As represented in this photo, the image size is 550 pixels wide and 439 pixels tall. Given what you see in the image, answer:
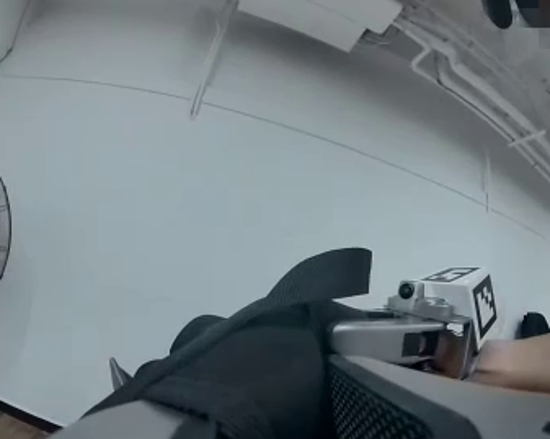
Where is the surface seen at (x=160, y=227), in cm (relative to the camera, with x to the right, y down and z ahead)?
(-61.3, 4.0, 128.1)

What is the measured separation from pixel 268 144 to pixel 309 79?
2.128 feet

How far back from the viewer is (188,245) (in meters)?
1.292

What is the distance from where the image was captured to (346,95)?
5.530 ft

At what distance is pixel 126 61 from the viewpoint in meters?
1.409

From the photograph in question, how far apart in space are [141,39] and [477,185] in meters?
2.998

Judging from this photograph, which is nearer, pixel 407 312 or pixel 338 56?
pixel 407 312

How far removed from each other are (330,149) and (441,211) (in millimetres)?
1022

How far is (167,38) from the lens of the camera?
4.904 ft

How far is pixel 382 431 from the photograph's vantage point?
0.059 meters

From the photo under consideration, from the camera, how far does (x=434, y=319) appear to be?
0.188 metres

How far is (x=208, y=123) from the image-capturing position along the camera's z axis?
1.440m

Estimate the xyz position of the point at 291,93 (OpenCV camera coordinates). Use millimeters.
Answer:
(97, -866, 1593)

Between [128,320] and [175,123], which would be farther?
[175,123]

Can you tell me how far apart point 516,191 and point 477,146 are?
2.618ft

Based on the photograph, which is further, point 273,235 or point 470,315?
point 273,235

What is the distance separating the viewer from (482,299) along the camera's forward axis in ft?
0.619
